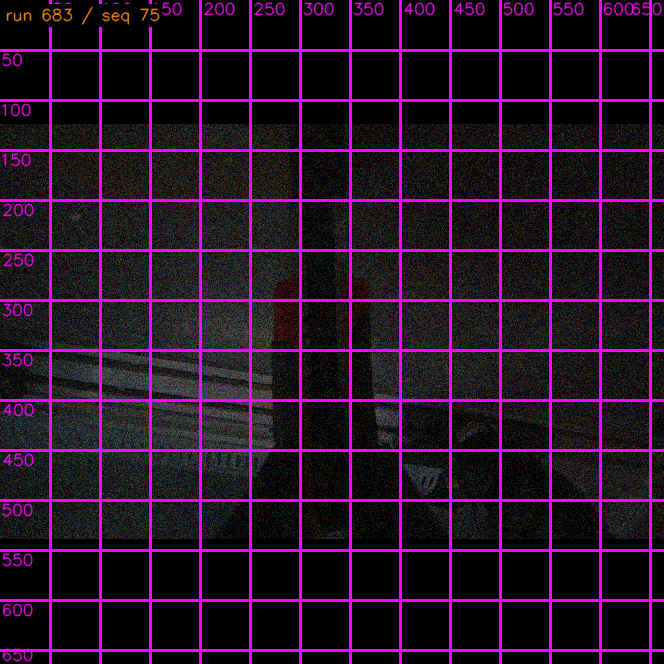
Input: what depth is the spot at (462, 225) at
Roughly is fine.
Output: 23 centimeters
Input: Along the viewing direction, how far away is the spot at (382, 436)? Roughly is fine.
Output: 30 centimeters
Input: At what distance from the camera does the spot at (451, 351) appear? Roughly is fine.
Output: 27 centimeters
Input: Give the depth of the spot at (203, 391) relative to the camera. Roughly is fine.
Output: 26 centimeters
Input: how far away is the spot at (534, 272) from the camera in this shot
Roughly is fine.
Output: 25 centimeters
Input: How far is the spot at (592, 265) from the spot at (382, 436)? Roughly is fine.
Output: 29 centimeters
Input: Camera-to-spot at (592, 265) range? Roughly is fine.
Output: 25 centimeters
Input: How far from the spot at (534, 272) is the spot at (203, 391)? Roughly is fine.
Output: 38 centimeters
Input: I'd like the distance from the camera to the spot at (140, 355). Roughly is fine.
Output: 25 centimeters
